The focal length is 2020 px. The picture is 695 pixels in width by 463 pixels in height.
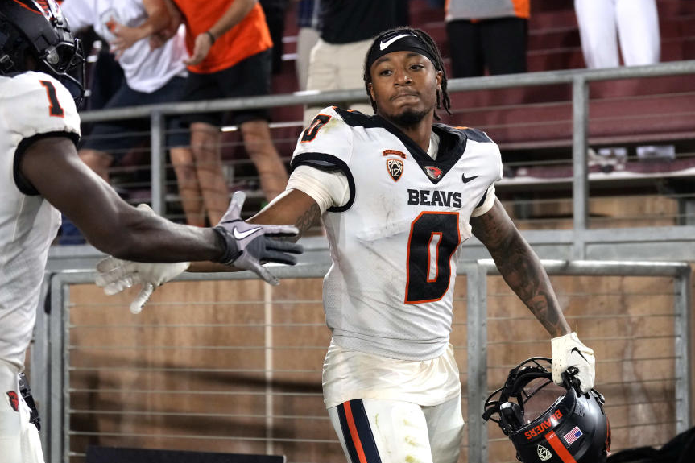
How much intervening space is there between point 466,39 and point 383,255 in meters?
5.60

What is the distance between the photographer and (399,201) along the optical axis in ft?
20.5

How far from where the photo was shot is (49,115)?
4.48 m

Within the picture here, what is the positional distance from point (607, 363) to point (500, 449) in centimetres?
66

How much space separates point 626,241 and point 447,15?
2556 mm

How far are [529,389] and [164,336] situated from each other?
6.86ft

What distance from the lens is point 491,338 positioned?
922cm

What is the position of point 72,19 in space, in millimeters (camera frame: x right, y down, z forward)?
(-1701, -1312, 12488)

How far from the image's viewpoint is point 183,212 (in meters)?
15.4

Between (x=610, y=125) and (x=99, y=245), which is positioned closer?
(x=99, y=245)

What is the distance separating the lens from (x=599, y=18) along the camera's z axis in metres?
11.4

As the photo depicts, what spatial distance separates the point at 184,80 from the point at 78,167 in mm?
7595

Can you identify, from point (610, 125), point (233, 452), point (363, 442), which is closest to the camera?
point (363, 442)

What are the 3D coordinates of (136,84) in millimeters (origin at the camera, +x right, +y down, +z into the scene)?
(-1263, -878, 12077)

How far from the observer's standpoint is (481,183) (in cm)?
668

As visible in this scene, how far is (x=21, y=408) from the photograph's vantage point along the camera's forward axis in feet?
15.9

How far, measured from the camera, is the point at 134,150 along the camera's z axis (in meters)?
12.6

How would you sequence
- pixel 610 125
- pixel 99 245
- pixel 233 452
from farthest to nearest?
1. pixel 610 125
2. pixel 233 452
3. pixel 99 245

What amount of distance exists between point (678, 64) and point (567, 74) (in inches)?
25.1

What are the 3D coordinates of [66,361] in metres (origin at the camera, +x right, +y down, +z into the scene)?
(-1.28, 0.59, 9.17)

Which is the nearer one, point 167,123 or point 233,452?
point 233,452

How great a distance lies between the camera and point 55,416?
9109 mm

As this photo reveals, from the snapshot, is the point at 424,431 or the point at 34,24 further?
the point at 424,431
